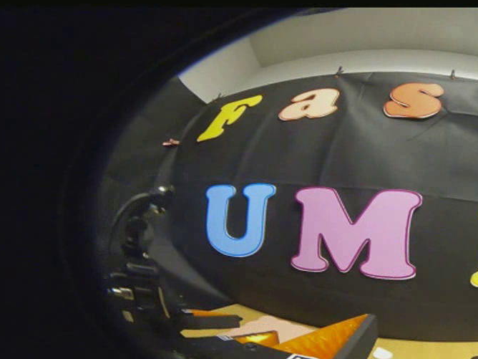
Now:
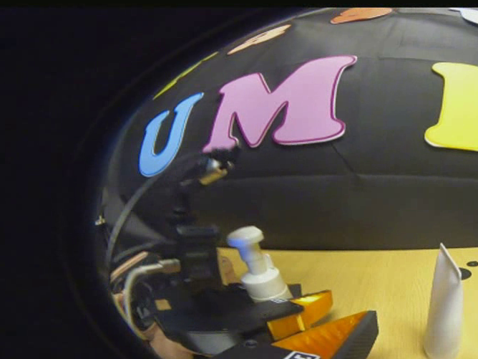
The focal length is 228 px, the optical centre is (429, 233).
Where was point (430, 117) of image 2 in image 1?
[476, 263]
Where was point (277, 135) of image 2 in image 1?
[363, 268]
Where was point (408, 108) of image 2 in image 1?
[460, 253]
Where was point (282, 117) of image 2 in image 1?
[366, 253]
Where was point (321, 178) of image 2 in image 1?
[393, 300]
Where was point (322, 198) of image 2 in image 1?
[392, 312]
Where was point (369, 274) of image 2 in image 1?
out of view
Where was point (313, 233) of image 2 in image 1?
[380, 333]
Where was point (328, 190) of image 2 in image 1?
[397, 308]
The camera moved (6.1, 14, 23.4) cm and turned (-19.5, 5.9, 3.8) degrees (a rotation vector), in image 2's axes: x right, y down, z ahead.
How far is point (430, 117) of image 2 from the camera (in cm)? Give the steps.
Same point in image 1: (476, 263)
Lens distortion: too large to triangulate
Depth ≈ 42.0 cm
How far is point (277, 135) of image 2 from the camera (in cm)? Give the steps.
Same point in image 1: (363, 268)
Lens distortion: too large to triangulate
Depth ≈ 35.4 cm
